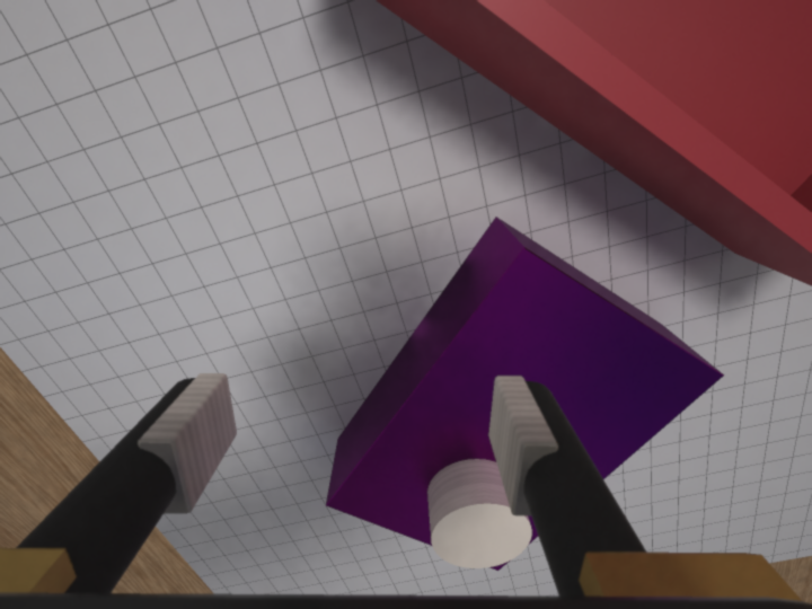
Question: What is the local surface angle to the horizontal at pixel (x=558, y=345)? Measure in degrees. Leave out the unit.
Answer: 0

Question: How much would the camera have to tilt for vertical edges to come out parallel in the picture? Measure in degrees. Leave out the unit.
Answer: 64

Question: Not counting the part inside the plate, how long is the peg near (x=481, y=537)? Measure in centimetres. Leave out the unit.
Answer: 2.6

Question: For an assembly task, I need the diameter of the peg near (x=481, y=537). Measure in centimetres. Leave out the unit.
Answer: 4.8

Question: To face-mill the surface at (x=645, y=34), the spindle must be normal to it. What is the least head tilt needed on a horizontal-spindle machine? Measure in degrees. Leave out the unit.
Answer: 90

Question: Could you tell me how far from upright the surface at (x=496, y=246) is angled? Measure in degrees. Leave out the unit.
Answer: 0

